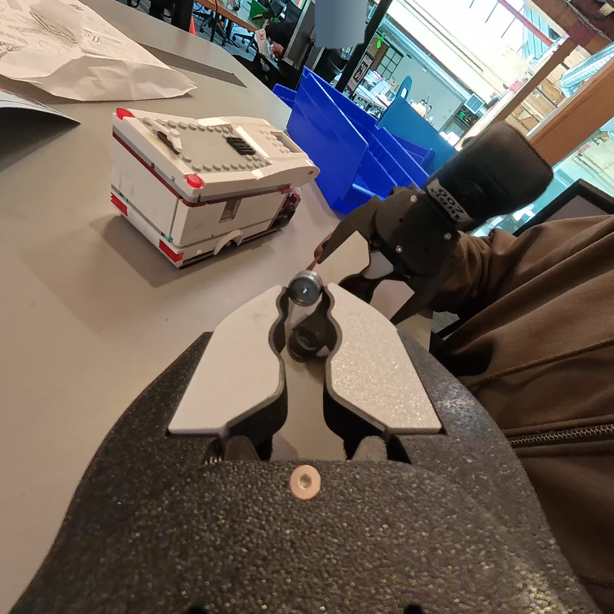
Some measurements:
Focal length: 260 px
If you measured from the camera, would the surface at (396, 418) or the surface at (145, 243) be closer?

The surface at (396, 418).

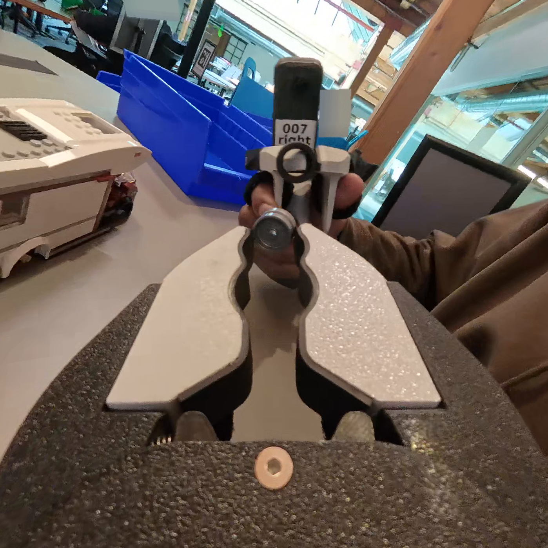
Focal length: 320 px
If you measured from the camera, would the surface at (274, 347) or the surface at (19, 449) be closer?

The surface at (19, 449).

